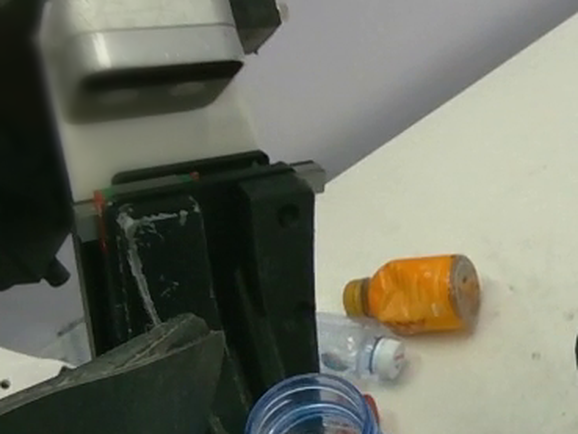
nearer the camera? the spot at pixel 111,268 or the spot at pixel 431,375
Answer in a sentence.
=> I'd say the spot at pixel 111,268.
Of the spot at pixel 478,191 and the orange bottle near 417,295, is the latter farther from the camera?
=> No
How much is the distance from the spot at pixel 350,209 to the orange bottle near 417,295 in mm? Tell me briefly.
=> Around 219 mm.
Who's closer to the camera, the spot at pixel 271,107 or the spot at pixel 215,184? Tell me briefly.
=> the spot at pixel 215,184
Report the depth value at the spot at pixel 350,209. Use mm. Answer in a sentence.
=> The depth is 764 mm.
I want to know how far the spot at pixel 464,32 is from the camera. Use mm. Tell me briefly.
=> Around 843 mm.
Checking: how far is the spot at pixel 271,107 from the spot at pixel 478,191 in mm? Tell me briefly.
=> About 257 mm.
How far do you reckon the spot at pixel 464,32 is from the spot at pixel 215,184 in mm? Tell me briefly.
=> Roughly 711 mm in a straight line.
